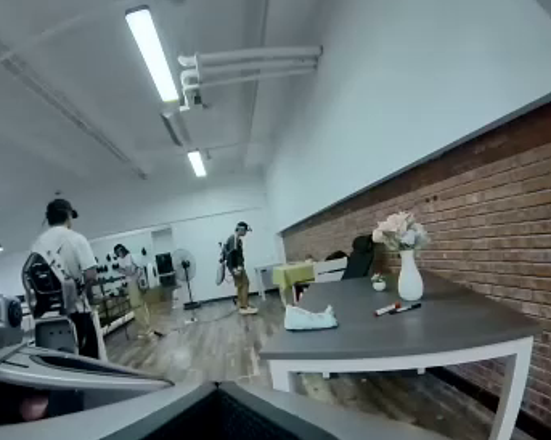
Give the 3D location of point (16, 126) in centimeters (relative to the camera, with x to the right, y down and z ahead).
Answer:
(-331.7, -148.1, 207.4)

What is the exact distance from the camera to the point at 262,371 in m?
1.825

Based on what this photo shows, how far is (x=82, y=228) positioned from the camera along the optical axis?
4381 millimetres

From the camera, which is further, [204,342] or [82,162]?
[82,162]

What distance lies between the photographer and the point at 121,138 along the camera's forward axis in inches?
139.60

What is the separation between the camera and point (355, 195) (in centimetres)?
233.4

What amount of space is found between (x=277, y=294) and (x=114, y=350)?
3474 mm

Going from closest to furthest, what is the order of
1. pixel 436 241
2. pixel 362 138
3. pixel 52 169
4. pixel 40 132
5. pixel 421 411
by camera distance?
1. pixel 421 411
2. pixel 436 241
3. pixel 362 138
4. pixel 40 132
5. pixel 52 169

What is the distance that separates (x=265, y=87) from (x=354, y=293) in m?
2.822

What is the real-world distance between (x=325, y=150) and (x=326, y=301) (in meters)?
1.899

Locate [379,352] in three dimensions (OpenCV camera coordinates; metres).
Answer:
(0.281, 0.324, 0.556)

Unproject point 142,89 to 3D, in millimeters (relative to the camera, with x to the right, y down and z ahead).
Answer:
(-1593, -1743, 2660)

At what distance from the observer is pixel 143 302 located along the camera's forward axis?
320.3cm

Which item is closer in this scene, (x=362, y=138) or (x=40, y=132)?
(x=362, y=138)

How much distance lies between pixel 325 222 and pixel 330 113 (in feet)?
4.748

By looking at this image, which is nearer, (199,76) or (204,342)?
(199,76)

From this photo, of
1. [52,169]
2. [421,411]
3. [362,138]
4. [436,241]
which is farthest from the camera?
[52,169]

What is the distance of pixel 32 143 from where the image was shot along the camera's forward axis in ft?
8.286

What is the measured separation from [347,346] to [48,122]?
4.110m

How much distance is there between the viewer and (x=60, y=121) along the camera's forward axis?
248.9 centimetres

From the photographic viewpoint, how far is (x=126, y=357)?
2278mm

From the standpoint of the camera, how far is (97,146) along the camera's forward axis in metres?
3.460

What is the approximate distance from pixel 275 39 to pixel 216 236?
421.1 centimetres
